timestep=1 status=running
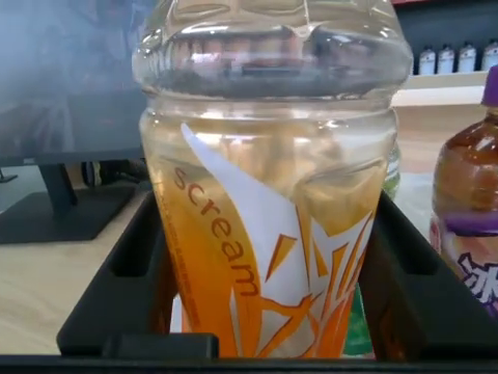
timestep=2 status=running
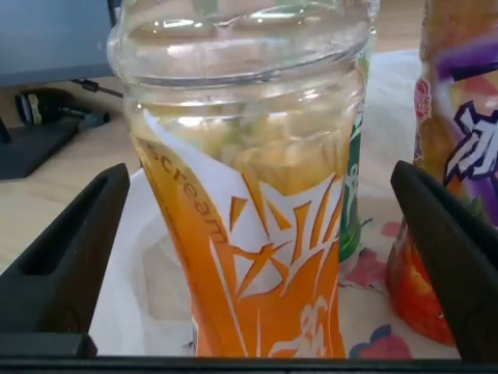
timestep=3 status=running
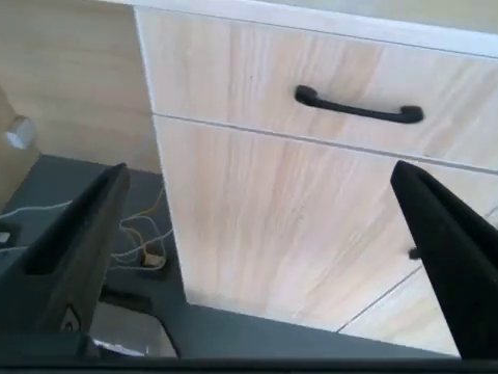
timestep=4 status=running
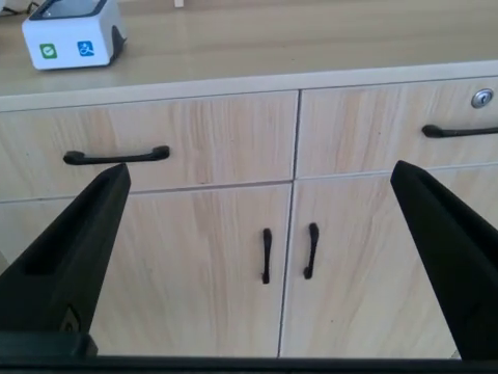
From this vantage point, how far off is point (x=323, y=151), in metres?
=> 0.462 meters
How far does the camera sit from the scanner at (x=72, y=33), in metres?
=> 0.391 meters
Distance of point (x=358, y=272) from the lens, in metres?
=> 0.680 meters
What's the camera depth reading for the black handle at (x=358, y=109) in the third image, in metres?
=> 0.351 meters
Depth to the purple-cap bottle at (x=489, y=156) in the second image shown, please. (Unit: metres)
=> 0.128 meters
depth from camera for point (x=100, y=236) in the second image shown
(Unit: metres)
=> 0.096 meters
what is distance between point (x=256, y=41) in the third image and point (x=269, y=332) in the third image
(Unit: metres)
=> 0.911 meters
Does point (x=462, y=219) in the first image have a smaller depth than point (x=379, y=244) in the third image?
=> yes
